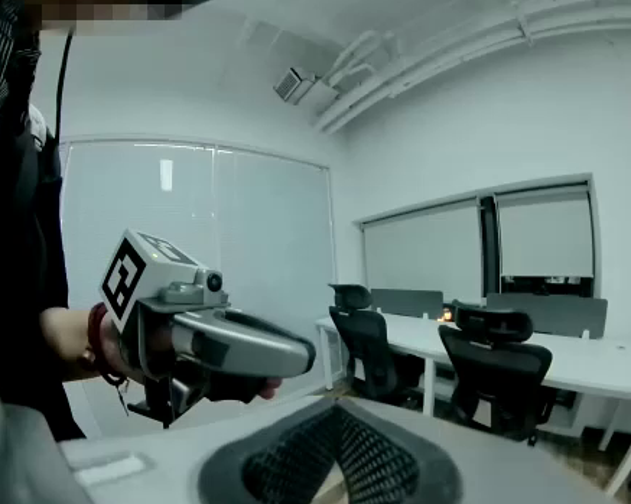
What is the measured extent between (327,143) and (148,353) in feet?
8.797

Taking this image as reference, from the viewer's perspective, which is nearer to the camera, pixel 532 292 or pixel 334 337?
pixel 532 292

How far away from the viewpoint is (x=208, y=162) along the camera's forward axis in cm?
174.4

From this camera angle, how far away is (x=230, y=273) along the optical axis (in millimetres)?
1773

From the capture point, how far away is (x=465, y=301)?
1587mm

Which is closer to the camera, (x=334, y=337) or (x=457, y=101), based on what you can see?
(x=457, y=101)

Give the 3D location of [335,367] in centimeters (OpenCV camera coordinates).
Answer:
(21.1, 128.5, 219.5)

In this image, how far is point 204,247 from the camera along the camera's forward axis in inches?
66.23

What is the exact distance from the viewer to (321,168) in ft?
7.785

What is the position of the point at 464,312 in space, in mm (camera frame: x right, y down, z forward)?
(612, 236, 749)

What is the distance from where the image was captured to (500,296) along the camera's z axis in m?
1.197

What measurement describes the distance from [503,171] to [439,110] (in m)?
0.814

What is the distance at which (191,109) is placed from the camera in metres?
1.683

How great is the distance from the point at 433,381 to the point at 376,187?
191.8 cm

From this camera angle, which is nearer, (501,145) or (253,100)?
(501,145)

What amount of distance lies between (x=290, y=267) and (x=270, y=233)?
0.377 m

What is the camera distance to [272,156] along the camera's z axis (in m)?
2.065
